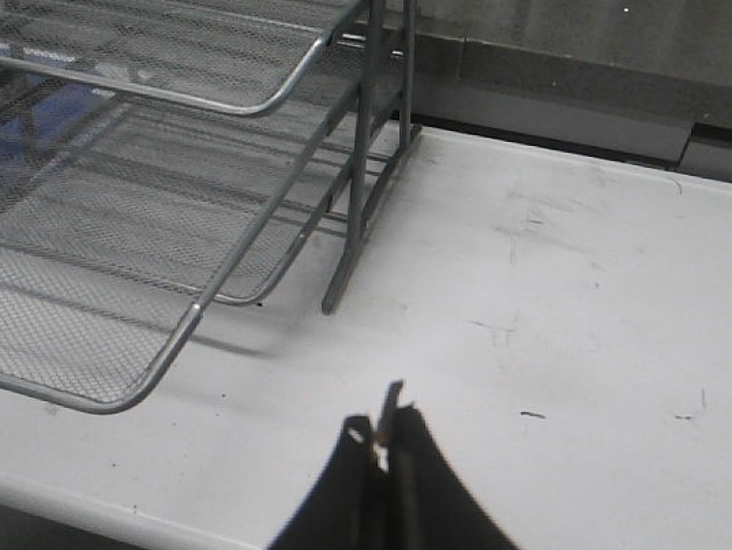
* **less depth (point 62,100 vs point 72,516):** Point 72,516
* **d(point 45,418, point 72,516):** 6.6 cm
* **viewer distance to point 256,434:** 39.5 cm
